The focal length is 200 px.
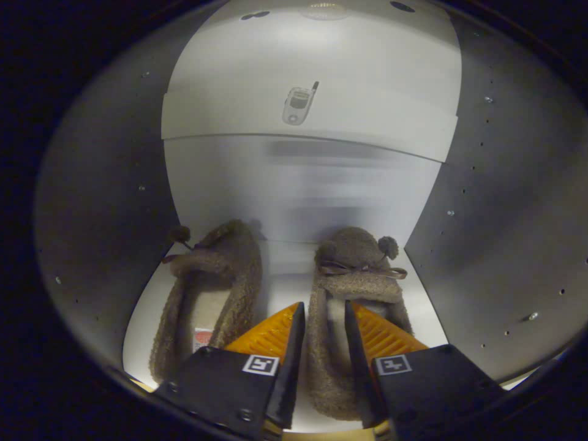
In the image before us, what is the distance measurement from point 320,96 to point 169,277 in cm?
27.0

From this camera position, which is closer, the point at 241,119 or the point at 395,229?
the point at 241,119

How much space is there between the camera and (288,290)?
7.68 inches

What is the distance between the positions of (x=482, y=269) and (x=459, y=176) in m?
0.109

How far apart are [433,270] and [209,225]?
0.288 meters

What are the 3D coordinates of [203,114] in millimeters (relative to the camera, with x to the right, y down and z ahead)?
(-102, -125, 167)

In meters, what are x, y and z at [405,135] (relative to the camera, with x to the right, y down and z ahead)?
(0.107, -0.102, 0.162)

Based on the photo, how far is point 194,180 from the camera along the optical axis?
0.215 m

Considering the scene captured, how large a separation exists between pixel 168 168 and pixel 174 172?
12 millimetres

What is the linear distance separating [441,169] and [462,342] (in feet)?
0.719

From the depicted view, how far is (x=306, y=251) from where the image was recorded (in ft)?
0.809

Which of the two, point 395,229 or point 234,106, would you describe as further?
point 395,229

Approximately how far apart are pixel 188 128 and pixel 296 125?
11.9 cm

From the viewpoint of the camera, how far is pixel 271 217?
23.9 centimetres

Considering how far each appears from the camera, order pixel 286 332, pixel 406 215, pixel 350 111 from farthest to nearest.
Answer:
1. pixel 406 215
2. pixel 350 111
3. pixel 286 332

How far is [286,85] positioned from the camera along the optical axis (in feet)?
0.485

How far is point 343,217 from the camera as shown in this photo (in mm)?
231

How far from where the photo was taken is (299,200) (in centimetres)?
22.1

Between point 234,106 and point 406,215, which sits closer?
point 234,106

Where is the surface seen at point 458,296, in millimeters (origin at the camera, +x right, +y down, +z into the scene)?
(154, 85, 131)

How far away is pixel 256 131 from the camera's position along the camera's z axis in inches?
7.00

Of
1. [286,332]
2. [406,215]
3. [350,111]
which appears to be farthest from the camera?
[406,215]

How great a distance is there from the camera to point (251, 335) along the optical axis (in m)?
0.093
